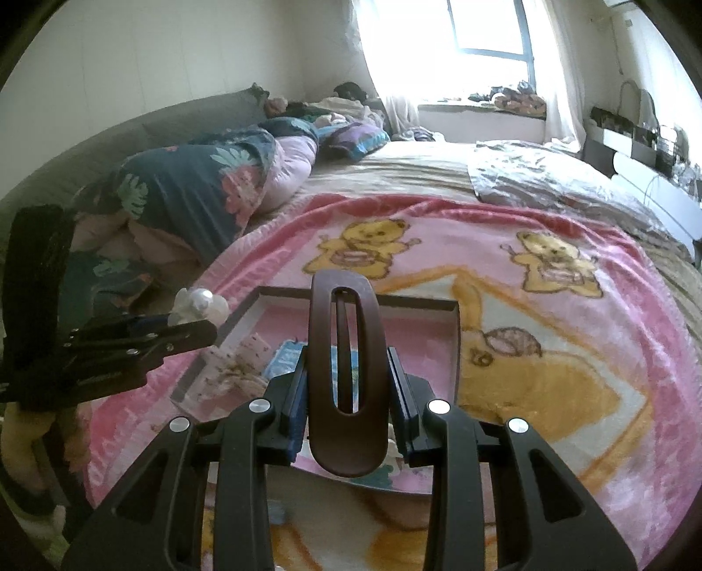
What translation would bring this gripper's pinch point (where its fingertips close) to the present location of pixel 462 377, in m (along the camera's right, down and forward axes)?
(0.126, 0.062, 0.140)

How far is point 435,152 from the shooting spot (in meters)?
1.138

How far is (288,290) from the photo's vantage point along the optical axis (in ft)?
1.297

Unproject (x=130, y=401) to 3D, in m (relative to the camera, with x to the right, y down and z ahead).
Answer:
(-0.339, 0.176, 0.289)

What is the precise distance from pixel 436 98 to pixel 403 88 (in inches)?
15.58

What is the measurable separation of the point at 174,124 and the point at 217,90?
0.615m

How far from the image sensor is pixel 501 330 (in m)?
0.304

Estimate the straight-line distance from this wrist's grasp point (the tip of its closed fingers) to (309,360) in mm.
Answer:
31

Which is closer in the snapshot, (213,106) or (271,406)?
(271,406)

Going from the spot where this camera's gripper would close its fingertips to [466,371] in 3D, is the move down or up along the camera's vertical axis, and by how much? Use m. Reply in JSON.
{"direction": "down", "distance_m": 0.057}

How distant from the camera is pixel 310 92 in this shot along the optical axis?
227.3 centimetres

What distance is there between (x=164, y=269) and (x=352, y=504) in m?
0.612

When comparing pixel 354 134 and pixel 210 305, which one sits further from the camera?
pixel 354 134

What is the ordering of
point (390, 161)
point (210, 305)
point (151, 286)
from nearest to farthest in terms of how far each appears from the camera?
point (210, 305) < point (151, 286) < point (390, 161)

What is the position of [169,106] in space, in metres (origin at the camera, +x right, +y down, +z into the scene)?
(-1.138, -1.161, 1.130)

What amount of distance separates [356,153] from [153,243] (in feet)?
3.144

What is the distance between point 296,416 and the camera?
0.246ft

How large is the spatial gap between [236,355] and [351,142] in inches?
45.21

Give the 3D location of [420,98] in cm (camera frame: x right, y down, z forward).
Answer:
(74.6, -195.0, 218.8)

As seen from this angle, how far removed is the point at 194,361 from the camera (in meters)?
0.297

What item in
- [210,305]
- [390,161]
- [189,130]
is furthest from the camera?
[189,130]

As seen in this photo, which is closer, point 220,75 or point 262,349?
point 262,349

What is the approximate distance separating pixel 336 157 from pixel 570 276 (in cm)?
108.5

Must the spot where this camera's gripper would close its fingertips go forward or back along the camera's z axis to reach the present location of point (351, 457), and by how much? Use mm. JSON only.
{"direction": "back", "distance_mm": 43}

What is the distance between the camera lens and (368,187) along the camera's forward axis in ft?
2.742

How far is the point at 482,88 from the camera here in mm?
1907

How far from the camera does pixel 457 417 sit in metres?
0.070
